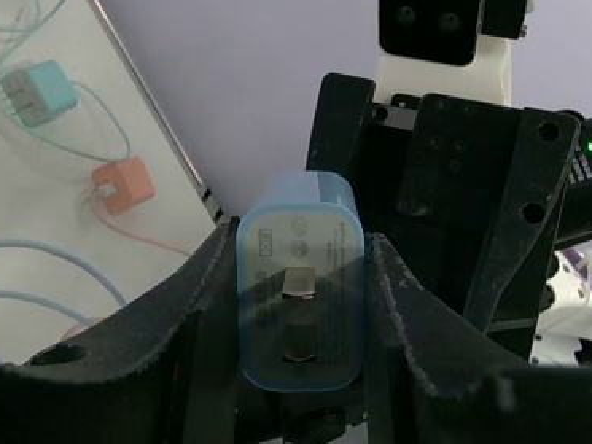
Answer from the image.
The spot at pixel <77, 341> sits 3.3 in from the camera.
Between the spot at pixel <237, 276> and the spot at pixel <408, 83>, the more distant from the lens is the spot at pixel <408, 83>.
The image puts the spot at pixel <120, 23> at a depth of 28.5 in.
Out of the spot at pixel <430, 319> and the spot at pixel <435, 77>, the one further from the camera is the spot at pixel <435, 77>.
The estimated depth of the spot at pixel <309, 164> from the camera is 9.2 in.
